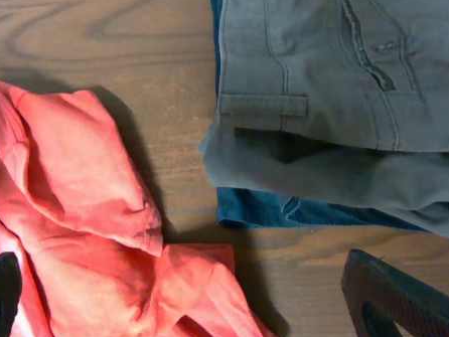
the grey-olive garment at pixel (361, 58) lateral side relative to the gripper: right
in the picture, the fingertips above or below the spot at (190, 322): above
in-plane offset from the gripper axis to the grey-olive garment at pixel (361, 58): 121mm right, 42mm up
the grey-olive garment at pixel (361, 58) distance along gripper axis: 153mm
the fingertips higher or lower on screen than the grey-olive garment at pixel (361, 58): lower
